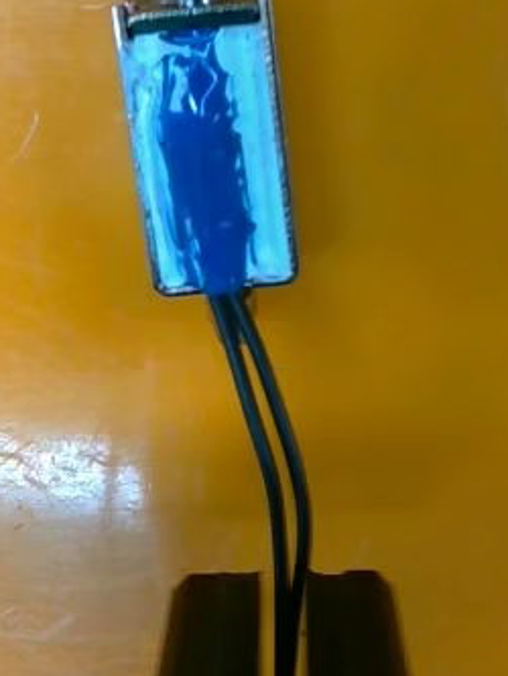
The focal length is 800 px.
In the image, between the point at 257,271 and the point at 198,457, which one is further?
the point at 198,457

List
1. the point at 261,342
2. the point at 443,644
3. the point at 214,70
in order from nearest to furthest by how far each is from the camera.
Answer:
1. the point at 214,70
2. the point at 261,342
3. the point at 443,644

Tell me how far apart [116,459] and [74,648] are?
36mm

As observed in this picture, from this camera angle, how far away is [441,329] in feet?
0.341

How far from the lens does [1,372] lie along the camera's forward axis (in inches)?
4.14

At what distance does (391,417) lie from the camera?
0.362 ft

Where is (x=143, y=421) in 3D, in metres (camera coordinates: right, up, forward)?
(-0.015, -0.011, 0.110)

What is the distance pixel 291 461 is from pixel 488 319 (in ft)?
0.104

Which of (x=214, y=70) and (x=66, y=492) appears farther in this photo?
(x=66, y=492)

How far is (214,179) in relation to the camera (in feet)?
0.258

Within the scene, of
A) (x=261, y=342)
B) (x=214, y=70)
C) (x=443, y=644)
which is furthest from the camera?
(x=443, y=644)

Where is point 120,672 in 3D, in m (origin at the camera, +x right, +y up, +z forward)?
(-0.020, -0.051, 0.132)

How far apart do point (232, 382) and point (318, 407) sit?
0.012m

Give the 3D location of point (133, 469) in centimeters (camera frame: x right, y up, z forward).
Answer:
(-1.6, -1.8, 11.3)

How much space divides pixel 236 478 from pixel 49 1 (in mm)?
67

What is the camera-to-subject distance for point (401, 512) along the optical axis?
0.388ft

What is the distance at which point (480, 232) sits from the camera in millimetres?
98

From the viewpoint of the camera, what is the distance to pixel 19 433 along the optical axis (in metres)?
0.110

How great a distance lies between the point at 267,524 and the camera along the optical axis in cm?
11.8

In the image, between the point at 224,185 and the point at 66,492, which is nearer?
the point at 224,185

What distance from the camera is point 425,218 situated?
0.317ft

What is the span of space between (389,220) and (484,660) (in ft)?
0.255

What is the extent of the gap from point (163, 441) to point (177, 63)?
0.180 ft
